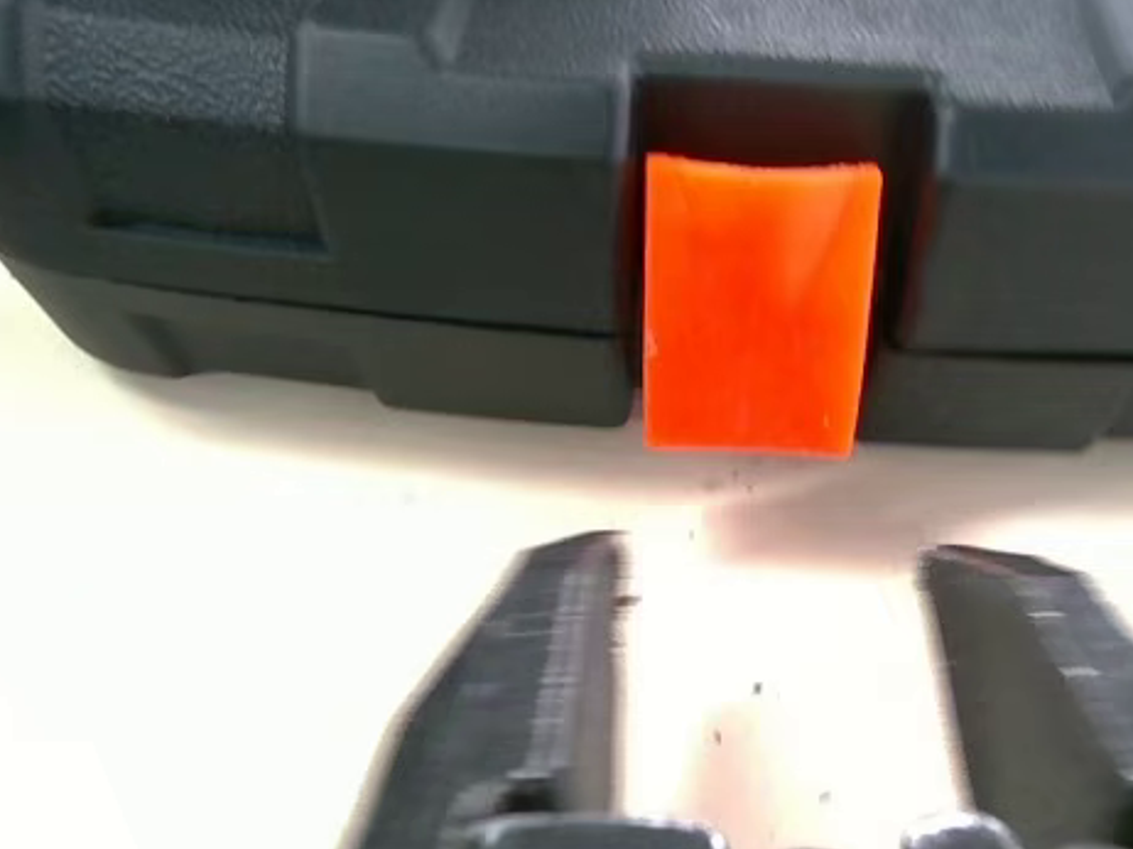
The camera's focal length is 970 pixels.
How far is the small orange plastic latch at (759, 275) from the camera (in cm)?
11.8
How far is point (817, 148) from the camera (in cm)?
11.9
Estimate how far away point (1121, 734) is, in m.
0.067
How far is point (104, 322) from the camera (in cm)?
14.6
